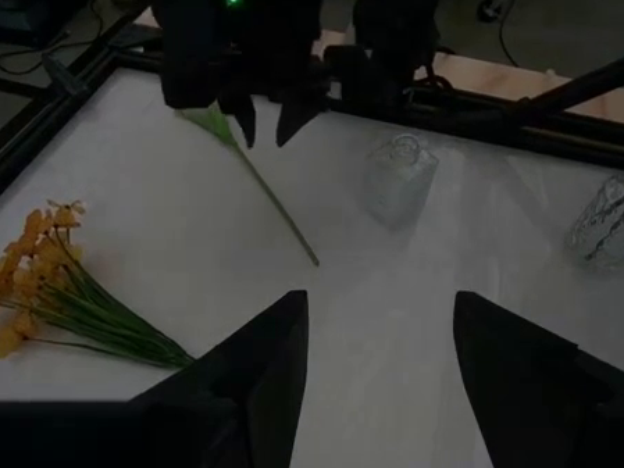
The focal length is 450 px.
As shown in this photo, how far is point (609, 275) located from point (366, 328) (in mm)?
265

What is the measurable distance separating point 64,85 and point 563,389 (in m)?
0.64

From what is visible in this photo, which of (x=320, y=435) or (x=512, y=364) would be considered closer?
(x=512, y=364)

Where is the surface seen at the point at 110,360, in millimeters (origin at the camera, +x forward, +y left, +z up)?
(386, 167, -106)

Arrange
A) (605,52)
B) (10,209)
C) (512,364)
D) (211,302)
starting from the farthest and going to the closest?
1. (605,52)
2. (10,209)
3. (211,302)
4. (512,364)

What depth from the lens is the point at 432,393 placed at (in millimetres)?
370

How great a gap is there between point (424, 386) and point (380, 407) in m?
0.04

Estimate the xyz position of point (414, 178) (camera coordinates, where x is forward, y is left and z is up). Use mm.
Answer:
(430, -100, 54)

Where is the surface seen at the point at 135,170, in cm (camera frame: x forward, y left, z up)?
(51.8, 19.6, 7.1)

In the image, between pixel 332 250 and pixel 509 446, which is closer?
pixel 509 446

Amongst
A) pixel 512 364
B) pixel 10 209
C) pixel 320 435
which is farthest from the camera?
pixel 10 209

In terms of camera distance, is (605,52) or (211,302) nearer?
(211,302)

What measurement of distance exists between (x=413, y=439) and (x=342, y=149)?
33.3cm

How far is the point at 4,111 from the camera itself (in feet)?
6.14

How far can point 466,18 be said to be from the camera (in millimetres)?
2441

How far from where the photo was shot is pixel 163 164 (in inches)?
20.67

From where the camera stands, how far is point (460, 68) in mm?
650

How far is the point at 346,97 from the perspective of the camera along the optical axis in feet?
1.34

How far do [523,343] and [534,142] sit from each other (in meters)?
0.54

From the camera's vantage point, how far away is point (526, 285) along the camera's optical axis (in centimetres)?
43.5

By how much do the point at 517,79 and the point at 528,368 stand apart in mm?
676

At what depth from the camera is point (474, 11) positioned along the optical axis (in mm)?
2486

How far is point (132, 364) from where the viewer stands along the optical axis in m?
0.38
